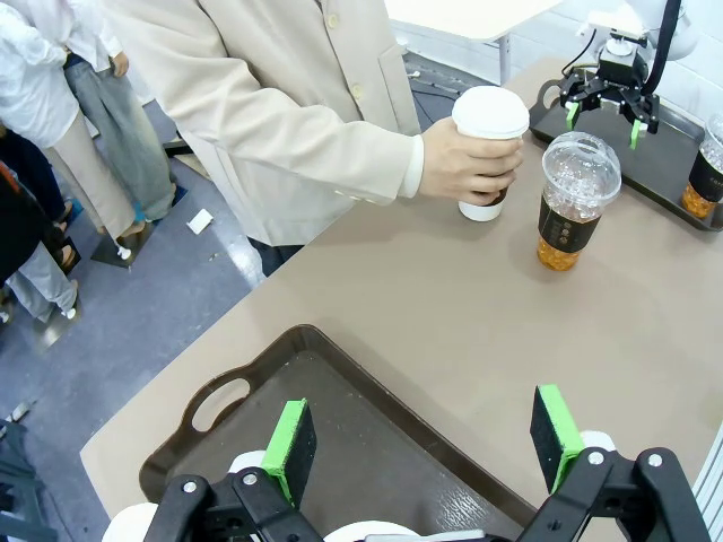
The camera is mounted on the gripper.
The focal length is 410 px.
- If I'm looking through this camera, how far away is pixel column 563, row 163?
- Pixel column 563, row 163 sits about 37.2 centimeters away.
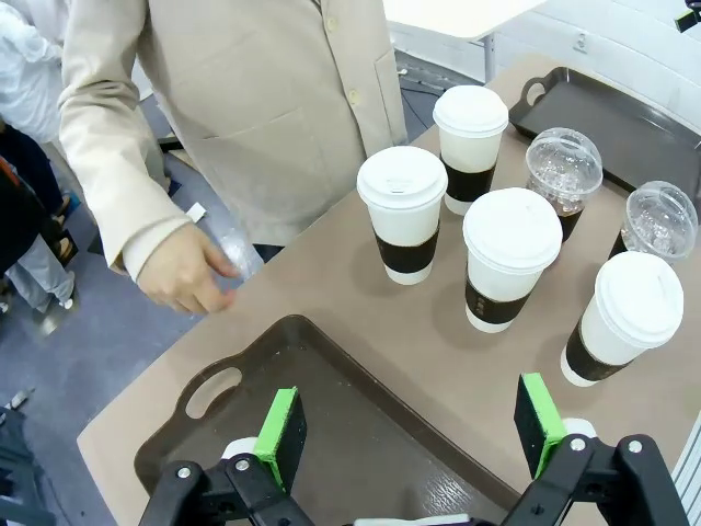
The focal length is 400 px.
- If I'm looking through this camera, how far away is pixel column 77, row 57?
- Pixel column 77, row 57 sits about 34.7 centimeters away.
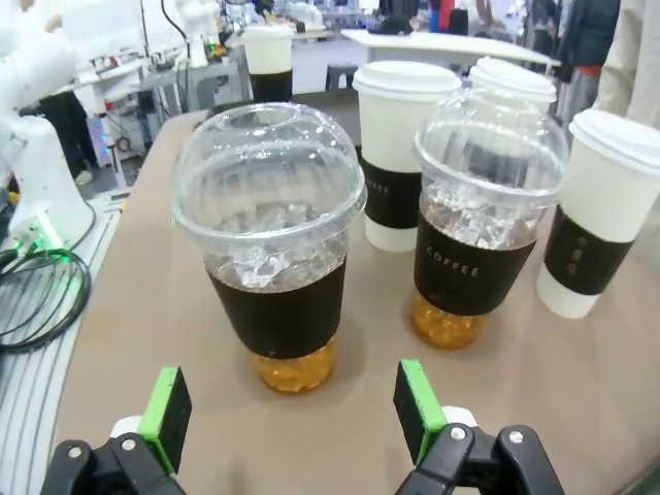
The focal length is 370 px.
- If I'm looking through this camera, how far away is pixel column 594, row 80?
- Pixel column 594, row 80 sits about 200.7 centimeters away.
